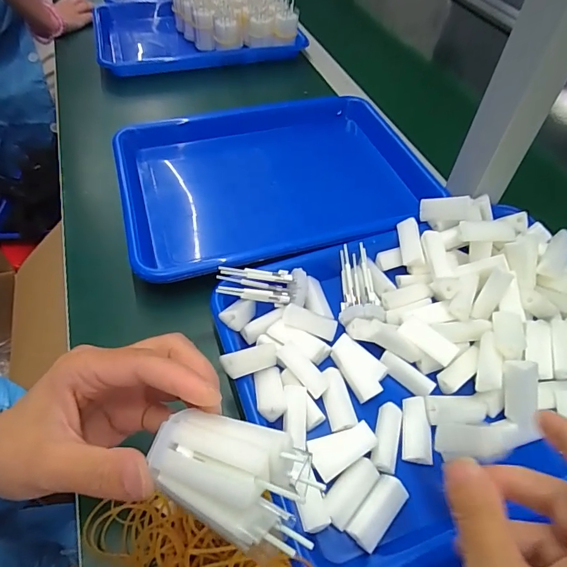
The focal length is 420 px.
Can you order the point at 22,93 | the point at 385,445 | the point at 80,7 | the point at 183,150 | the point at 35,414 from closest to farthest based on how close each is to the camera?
1. the point at 35,414
2. the point at 385,445
3. the point at 183,150
4. the point at 80,7
5. the point at 22,93

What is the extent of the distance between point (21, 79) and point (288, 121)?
0.699 metres

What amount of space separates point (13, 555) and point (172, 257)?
0.824 ft

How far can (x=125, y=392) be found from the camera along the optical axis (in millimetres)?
234

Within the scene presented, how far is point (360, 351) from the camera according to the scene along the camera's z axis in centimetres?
33.4

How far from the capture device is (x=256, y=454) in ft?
0.549

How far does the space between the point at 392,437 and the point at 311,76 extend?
1.959 feet

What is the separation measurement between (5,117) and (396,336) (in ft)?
3.260

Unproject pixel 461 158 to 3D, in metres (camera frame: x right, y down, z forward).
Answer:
(0.181, -0.127, 0.423)

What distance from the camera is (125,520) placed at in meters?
0.274

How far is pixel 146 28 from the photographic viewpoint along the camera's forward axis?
2.603 feet

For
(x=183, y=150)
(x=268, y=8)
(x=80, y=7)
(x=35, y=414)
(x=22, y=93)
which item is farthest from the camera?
(x=22, y=93)

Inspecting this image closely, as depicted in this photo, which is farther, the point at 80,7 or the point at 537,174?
the point at 537,174

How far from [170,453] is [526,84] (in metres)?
0.381

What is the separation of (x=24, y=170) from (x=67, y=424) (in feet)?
2.690

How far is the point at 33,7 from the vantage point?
672 mm

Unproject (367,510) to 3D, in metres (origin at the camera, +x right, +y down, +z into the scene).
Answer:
(0.055, 0.147, 0.270)

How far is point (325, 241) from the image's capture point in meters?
0.395

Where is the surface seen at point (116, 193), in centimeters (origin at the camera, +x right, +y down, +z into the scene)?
(-20.1, -10.8, 50.1)

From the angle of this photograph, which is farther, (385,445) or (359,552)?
(385,445)

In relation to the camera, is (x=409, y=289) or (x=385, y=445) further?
(x=409, y=289)

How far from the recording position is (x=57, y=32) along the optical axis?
27.99 inches

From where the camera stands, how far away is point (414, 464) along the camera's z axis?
29.5cm
